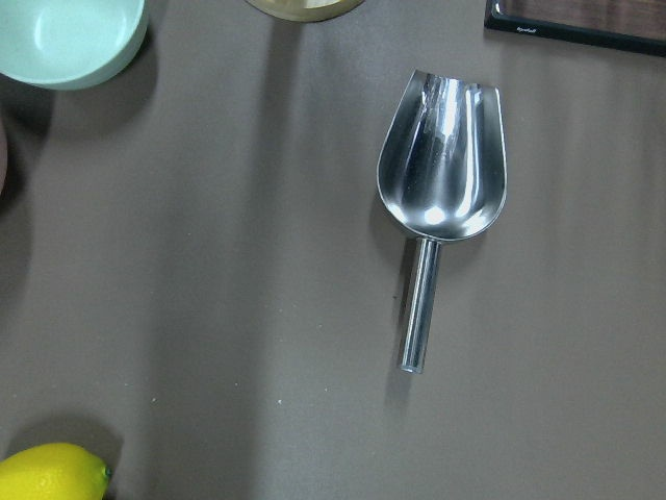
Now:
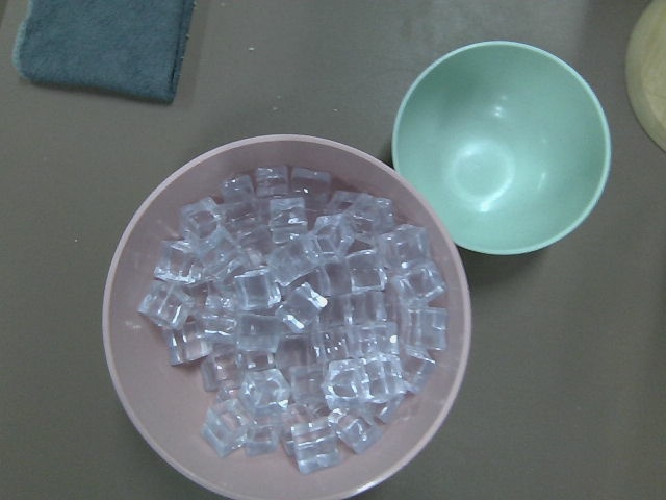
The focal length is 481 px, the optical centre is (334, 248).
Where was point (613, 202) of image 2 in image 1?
[206, 49]
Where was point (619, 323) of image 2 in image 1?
[219, 152]
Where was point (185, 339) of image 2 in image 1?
out of view
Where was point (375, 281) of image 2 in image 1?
out of view
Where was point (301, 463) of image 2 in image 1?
out of view
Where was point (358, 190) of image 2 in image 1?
out of view
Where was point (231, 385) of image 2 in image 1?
out of view
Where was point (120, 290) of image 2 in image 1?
out of view
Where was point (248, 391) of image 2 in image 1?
out of view
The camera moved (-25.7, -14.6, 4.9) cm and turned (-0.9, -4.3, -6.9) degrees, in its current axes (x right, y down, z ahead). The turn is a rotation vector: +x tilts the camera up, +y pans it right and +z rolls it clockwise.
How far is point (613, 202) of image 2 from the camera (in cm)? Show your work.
Match in image 1: (206, 49)
Lens distortion: small
Without the rotation = (206, 49) rotated by (0.9, 4.3, 6.9) degrees = (268, 31)
Shift in x = 268 - 613 = -345 px
Pixels from centre = 268 - 334 = -66 px
Depth = (focal length * move right - pixels from centre * move ahead) / shift = (481 * (-25.7) - (-66) * 4.9) / (-345) = (-12361.7 - (-323.4)) / (-345) = -12038.3 / (-345) = 34.9 cm
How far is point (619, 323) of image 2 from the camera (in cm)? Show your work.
Match in image 1: (219, 152)
Lens distortion: small
Without the rotation = (219, 152) rotated by (0.9, 4.3, 6.9) degrees = (269, 135)
Shift in x = 269 - 619 = -350 px
Pixels from centre = 269 - 334 = -65 px
Depth = (focal length * move right - pixels from centre * move ahead) / shift = (481 * (-25.7) - (-65) * 4.9) / (-350) = (-12361.7 - (-318.5)) / (-350) = -12043.2 / (-350) = 34.4 cm
